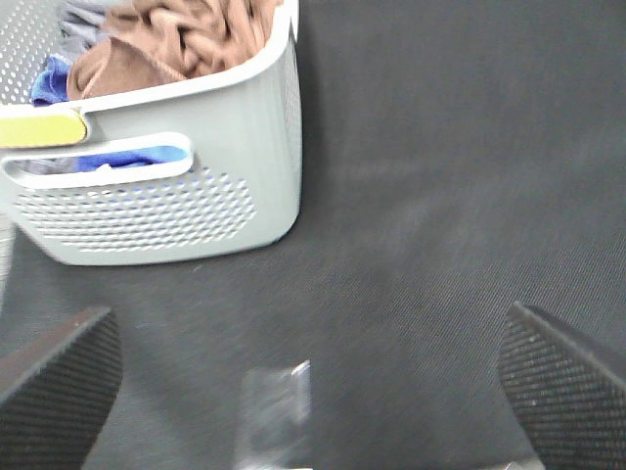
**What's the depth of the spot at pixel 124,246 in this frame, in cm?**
40.0 centimetres

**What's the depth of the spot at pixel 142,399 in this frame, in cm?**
36.4 centimetres

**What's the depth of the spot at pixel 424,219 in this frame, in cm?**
43.8 centimetres

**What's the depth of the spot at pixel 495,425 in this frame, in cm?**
33.2 centimetres

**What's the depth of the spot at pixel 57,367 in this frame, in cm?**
9.2 centimetres

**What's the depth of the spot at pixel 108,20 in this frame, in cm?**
52.6 centimetres

